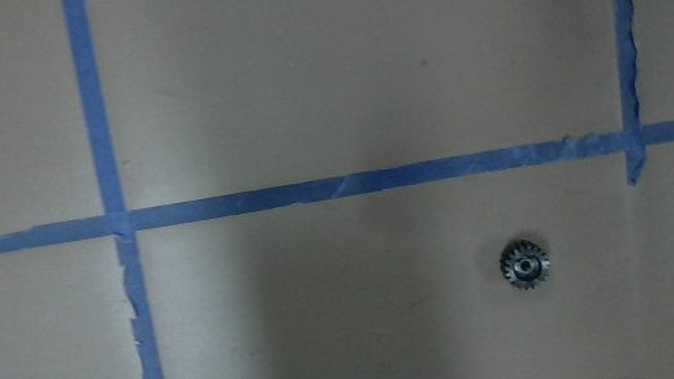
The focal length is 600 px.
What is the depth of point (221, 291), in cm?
28.7
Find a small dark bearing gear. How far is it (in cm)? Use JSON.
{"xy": [525, 263], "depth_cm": 28.6}
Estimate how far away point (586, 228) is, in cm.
28.8
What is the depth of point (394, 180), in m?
0.28
